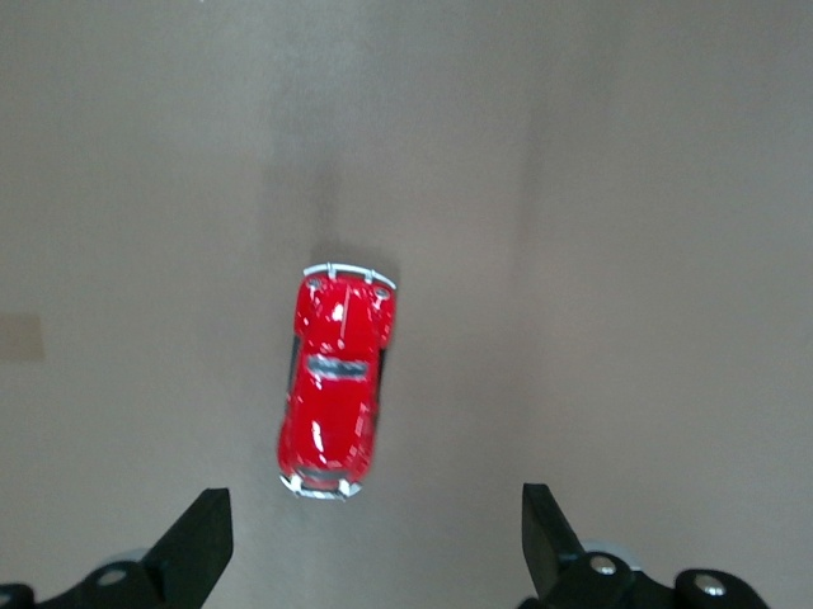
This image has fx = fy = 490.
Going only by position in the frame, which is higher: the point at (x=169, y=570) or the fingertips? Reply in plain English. In the frame, the fingertips appear higher than the point at (x=169, y=570).
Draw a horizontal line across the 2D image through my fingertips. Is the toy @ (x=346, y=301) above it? Yes.
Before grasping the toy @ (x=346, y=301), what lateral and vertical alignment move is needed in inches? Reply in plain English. In the plane normal to the approach direction, the tool must move to align with the toy @ (x=346, y=301) by 0.7 inches to the left and 2.4 inches up.
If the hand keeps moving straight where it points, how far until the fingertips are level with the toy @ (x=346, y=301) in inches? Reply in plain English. Depth-wise, along the approach, the toy @ (x=346, y=301) lies in front of the fingers by 2.3 inches.
